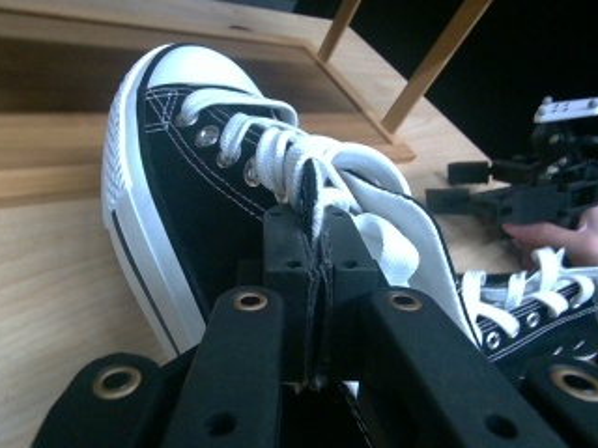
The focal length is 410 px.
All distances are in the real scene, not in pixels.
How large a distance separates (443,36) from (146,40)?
285 millimetres

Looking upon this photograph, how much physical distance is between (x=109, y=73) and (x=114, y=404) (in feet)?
1.11

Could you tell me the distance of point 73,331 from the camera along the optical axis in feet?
0.63

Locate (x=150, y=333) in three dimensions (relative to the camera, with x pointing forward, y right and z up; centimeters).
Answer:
(20.8, -7.8, -5.8)

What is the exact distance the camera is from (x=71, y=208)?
23.4cm

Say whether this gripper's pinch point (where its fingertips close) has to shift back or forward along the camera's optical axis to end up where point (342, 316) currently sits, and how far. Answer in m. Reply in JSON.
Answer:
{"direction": "back", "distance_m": 0.030}

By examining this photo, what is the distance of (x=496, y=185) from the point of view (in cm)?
45.9

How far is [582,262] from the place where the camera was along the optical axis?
0.34 meters

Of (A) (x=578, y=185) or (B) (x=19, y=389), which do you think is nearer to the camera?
(B) (x=19, y=389)

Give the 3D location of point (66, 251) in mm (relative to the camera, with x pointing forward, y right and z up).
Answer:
(216, -130, -15)

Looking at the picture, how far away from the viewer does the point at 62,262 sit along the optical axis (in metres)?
0.21

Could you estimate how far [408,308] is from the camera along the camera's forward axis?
0.07m

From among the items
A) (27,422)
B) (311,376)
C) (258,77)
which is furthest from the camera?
(258,77)

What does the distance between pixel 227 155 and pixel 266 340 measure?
0.349 ft

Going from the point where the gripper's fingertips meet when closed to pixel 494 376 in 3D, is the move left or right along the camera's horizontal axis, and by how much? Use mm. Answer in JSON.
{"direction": "right", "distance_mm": 26}

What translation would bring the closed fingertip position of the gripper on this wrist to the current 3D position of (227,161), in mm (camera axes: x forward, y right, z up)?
(43, -28, 32)

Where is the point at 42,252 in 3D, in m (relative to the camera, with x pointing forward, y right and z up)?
(0.208, -0.140, -0.016)

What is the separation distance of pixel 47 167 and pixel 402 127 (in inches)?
15.73

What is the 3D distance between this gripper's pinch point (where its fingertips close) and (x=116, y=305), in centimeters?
14.1

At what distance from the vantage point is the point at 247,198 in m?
0.15

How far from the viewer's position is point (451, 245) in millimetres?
385

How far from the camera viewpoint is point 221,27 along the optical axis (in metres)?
0.48

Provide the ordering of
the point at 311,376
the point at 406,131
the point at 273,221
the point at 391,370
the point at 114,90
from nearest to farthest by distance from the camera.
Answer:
the point at 391,370 < the point at 311,376 < the point at 273,221 < the point at 114,90 < the point at 406,131

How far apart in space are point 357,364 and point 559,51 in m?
1.25

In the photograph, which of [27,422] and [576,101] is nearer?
[27,422]

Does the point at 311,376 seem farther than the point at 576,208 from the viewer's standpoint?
No

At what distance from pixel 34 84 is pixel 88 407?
12.23 inches
